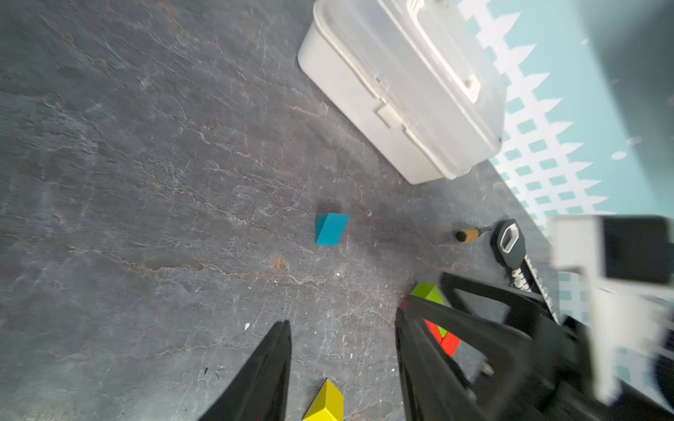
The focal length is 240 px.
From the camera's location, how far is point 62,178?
0.166 m

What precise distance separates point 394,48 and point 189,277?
27.5 centimetres

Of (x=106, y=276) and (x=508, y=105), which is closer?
(x=106, y=276)

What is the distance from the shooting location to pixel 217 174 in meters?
0.224

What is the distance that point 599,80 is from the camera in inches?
16.29

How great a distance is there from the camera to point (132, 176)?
0.618ft

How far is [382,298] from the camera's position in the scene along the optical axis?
30.9cm

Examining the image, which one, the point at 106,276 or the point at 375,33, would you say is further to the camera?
the point at 375,33

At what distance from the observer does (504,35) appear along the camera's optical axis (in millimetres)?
416

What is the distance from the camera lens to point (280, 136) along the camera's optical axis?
0.269 m

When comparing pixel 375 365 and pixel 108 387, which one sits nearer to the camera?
pixel 108 387

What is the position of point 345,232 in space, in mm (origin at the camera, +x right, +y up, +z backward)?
(7, -33, -295)

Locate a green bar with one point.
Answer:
(427, 293)

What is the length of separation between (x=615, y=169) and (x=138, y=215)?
83.6cm

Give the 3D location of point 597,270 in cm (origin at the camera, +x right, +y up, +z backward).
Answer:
(13.7, -3.3, -12.5)

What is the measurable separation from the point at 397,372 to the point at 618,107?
0.588m

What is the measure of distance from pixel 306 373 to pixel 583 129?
659 millimetres

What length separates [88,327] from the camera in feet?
0.526
